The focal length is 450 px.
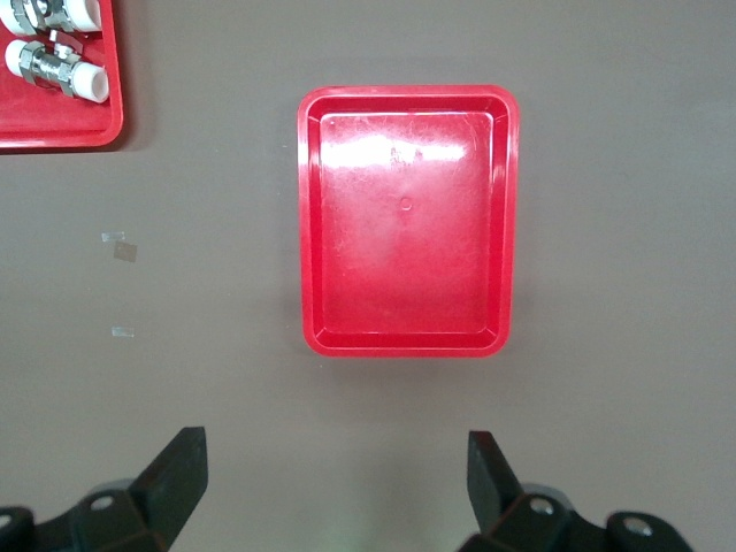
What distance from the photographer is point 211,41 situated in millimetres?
544

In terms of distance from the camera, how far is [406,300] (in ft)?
1.93

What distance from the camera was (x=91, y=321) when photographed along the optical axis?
608 mm

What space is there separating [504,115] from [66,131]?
0.55m

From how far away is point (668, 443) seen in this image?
61.3cm

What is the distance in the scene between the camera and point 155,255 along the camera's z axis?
591mm

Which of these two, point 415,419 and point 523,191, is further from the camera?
point 415,419

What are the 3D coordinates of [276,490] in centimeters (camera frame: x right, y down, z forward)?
(-13.7, 30.9, 64.3)

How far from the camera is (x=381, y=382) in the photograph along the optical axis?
61.1cm

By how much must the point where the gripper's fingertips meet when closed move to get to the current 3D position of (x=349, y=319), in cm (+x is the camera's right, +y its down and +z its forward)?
(-1.8, -0.5, 43.1)

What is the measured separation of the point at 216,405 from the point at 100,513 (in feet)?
1.83

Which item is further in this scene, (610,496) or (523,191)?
(610,496)

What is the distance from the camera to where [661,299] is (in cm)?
58.0

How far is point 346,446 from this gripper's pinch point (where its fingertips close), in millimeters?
499

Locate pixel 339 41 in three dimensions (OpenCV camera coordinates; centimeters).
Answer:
(-3.8, -28.8, 54.0)

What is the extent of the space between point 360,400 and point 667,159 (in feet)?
1.65

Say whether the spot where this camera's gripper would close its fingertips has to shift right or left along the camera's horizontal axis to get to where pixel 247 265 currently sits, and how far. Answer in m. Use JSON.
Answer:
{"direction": "left", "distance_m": 0.152}

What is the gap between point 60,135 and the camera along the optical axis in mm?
553

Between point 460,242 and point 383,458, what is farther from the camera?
point 383,458

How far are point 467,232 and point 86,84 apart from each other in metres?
0.49

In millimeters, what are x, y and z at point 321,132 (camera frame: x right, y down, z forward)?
(-62, -181, 556)

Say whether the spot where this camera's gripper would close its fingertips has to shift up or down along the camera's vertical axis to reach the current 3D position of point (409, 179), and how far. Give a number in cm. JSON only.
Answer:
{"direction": "up", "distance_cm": 18.3}

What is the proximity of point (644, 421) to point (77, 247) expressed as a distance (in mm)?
807

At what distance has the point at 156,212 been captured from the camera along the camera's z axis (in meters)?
0.58

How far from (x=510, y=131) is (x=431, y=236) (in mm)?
155

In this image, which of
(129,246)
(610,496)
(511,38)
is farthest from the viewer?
(610,496)

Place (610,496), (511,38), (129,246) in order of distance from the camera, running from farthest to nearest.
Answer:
(610,496)
(129,246)
(511,38)
